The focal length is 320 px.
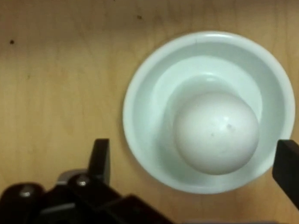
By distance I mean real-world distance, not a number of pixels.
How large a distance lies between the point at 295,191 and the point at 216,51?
89 mm

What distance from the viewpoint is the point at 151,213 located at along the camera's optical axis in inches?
3.57

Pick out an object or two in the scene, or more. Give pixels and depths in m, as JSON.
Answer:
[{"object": "white ball", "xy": [215, 132], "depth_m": 0.150}, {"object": "white bowl", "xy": [212, 64], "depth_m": 0.196}]

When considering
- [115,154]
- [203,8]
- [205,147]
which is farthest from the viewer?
[115,154]

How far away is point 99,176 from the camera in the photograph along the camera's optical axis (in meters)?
0.124

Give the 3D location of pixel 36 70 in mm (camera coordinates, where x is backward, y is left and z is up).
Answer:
(-204, 74, 27)

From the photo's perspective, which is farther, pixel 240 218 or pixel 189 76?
pixel 240 218

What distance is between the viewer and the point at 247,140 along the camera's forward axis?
0.153 metres

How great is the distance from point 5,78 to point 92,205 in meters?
0.143

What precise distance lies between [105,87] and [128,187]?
7.5 centimetres

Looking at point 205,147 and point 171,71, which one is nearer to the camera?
point 205,147

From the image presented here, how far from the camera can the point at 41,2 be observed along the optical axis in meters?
0.193

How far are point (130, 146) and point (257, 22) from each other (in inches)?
4.31

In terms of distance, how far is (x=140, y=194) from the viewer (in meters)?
0.228

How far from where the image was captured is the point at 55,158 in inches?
8.68

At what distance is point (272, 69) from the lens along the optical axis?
0.609 ft

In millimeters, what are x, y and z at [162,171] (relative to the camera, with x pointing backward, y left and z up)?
(-211, -9, -40)

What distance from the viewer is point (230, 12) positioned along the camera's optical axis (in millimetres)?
194
